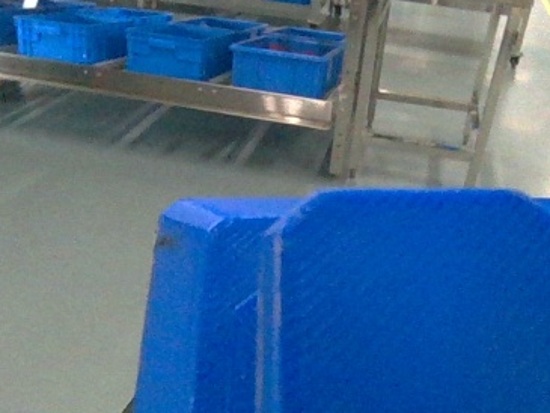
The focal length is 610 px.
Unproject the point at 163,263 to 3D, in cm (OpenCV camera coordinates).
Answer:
(-1.2, 0.6, 6.8)

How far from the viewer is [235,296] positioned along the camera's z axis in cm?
6.5

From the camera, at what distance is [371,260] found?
0.203ft

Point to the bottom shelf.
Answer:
[172, 88]

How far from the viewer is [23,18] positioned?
2.375 m

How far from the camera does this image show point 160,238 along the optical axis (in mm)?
68

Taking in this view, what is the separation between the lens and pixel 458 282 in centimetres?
6.2

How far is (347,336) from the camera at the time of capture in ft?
0.197

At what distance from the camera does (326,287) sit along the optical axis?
61 millimetres

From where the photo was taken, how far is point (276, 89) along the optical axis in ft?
7.343
